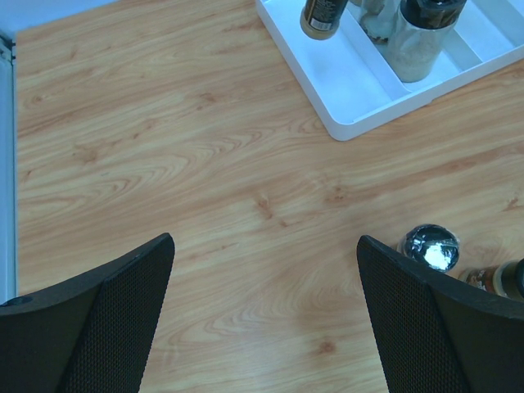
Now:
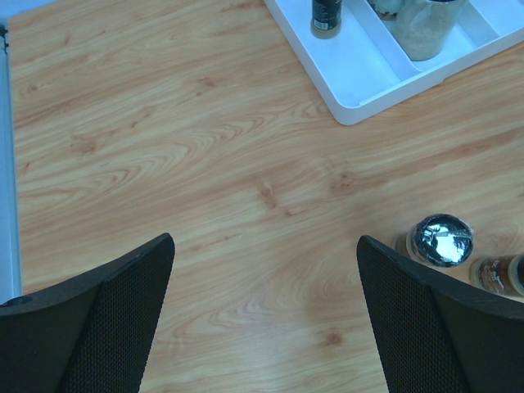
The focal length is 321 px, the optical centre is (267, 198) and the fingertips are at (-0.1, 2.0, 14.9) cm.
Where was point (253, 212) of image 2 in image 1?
[250, 222]
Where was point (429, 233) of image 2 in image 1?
[418, 242]
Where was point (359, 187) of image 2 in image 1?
[352, 199]
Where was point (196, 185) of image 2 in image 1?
[194, 195]
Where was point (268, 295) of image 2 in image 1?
[263, 303]
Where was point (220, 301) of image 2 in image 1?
[216, 309]
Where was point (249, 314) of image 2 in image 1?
[244, 322]
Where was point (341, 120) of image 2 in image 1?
[335, 136]
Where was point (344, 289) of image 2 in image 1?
[337, 298]
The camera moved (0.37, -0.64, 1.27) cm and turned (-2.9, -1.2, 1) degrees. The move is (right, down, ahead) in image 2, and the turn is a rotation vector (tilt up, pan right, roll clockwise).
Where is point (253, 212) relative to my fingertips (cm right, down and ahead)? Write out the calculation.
Same point in image 1: (250, 222)
Lens distortion: small
With the camera's turn undone = (250, 222) rotated by (2.9, 1.2, -1) degrees = (257, 206)
Disparity in y = 206 − 212 = -6 px, too small to triangulate
Estimated depth ≈ 37.4 cm
Right of the camera = (x − centre x) × depth / focal length = (253 − 267) × 37.4 / 321 = -1.6 cm
Down from the camera = (y − centre y) × depth / focal length = (212 − 198) × 37.4 / 321 = 1.6 cm
From the fingertips = (right, down, depth) − fingertips = (-1.6, 1.6, 37.4) − (-0.1, 2.0, 14.9) = (-1.5, -0.4, 22.5) cm
Between the fingers? no
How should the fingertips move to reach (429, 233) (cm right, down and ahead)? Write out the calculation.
Same point in image 1: (418, 242)
Lens distortion: small
With the camera's turn undone = (418, 242) rotated by (2.9, 1.2, -1) degrees = (426, 223)
Disparity in y = 223 − 233 = -10 px
Pixels from centre = 223 − 198 = 25 px
Depth = (focal length × move down − pixels from centre × move ahead) / disparity = (321 × (-0.64) − 25 × 1.27) / (-10) = (-205.44 − 31.75) / (-10) = -237.19 / (-10) = 23.7 cm
Right of the camera = (x − centre x) × depth / focal length = (429 − 267) × 23.7 / 321 = 12.0 cm
Down from the camera = (y − centre y) × depth / focal length = (233 − 198) × 23.7 / 321 = 2.6 cm
From the fingertips = (right, down, depth) − fingertips = (12.0, 2.6, 23.7) − (-0.1, 2.0, 14.9) = (12.1, 0.6, 8.8) cm
Between the fingers? no
